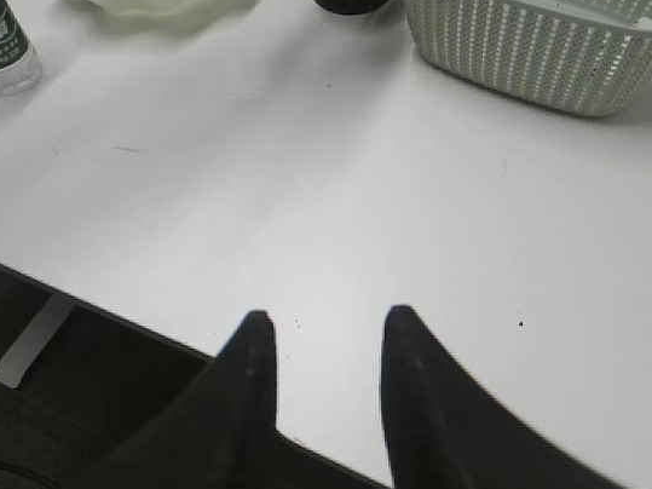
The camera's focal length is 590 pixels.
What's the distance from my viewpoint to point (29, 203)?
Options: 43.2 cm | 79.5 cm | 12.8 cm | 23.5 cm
43.2 cm

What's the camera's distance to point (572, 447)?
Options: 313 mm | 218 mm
313 mm

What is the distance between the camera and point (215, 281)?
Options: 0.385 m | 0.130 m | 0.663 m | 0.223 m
0.385 m

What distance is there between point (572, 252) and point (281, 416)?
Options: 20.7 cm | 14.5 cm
20.7 cm

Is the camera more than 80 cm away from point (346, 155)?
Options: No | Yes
No

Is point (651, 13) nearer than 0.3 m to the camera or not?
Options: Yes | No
No

